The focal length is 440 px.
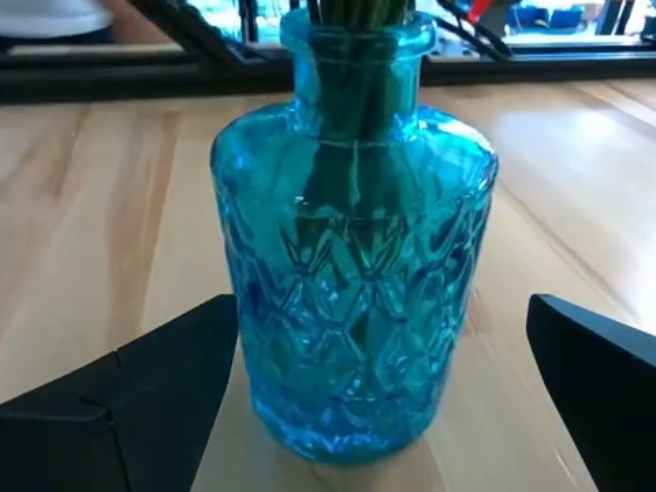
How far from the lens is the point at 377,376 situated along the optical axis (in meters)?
0.104

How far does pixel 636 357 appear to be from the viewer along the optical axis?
70 millimetres

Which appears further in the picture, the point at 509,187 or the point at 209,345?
the point at 509,187

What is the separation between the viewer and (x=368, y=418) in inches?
4.40

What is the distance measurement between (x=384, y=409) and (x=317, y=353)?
26mm

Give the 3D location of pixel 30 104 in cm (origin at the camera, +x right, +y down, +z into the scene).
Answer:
(-23.1, -11.0, 35.2)

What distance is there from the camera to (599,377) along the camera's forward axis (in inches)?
3.09

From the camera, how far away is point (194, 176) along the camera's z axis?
259 mm

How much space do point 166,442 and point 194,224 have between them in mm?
156

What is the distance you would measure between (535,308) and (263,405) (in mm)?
76

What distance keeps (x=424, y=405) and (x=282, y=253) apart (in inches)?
2.48

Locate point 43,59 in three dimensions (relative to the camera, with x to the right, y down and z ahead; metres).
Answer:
(-0.232, -0.153, 0.369)

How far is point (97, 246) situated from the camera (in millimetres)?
205

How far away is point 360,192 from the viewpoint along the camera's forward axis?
0.082 metres

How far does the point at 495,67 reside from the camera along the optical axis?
39.6 cm

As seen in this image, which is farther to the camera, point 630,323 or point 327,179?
point 630,323

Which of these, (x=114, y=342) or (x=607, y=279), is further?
(x=607, y=279)
